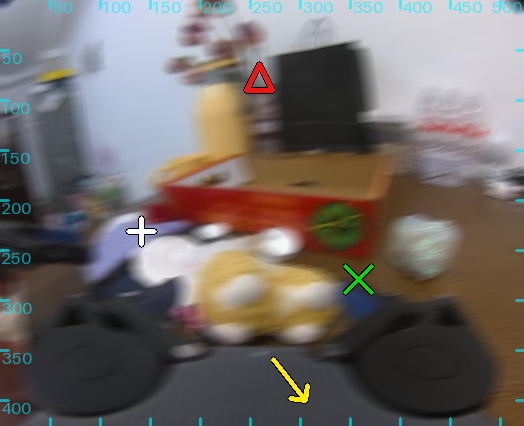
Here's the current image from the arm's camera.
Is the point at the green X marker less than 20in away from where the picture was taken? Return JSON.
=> {"value": true}
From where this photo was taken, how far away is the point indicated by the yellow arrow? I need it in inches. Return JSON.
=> {"value_in": 1.5}
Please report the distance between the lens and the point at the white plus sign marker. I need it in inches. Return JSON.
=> {"value_in": 10.4}
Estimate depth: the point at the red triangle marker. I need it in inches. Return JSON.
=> {"value_in": 24.0}
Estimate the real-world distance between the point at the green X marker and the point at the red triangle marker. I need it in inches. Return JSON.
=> {"value_in": 23.9}
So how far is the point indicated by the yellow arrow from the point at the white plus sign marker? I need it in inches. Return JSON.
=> {"value_in": 10.7}
